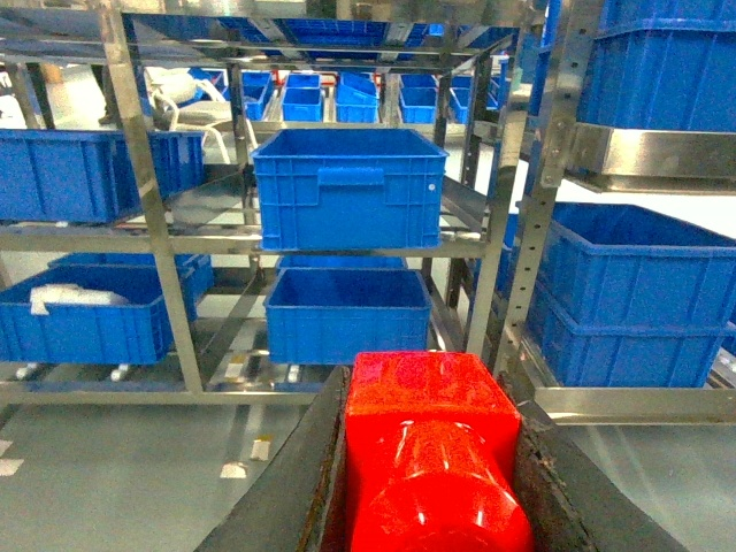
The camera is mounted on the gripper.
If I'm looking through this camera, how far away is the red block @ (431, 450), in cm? 7.2 centimeters
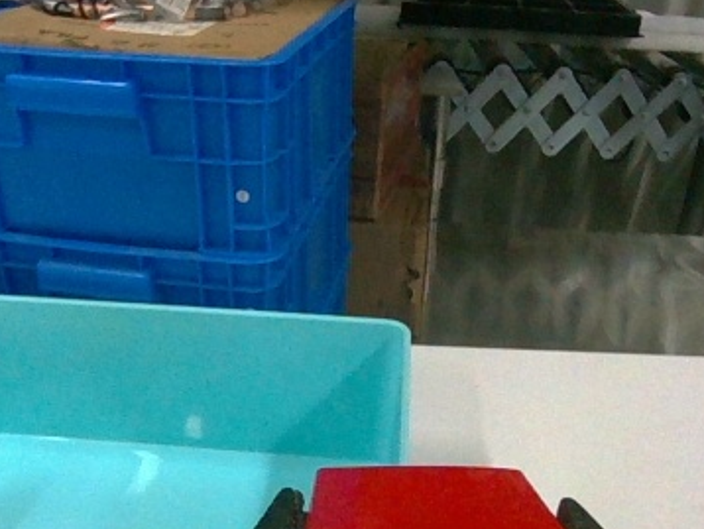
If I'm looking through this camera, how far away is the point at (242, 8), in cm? 84.6 centimeters
